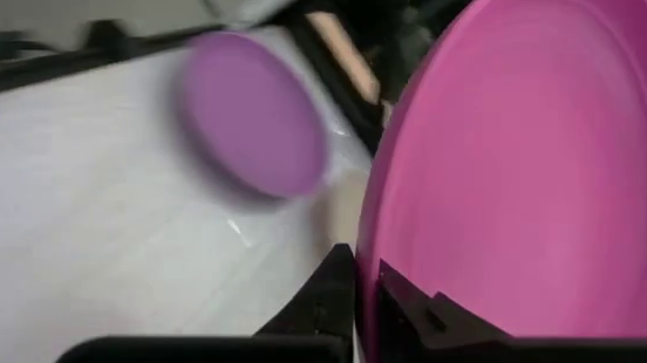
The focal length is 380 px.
depth check: the spot at pixel [210, 198] beyond the spot at pixel [318, 253]? (yes/no)
Answer: No.
i need the depth for the spot at pixel [116, 244]
Answer: ~27.5 cm.
Please verify whether the lens is less than 12 cm from the spot at pixel [42, 273]. (yes/no)
Answer: No.
Range to the spot at pixel [135, 240]?
Answer: ~28.6 cm.
what is distance of the spot at pixel [230, 213] to the camera
Answer: ~36.1 cm.
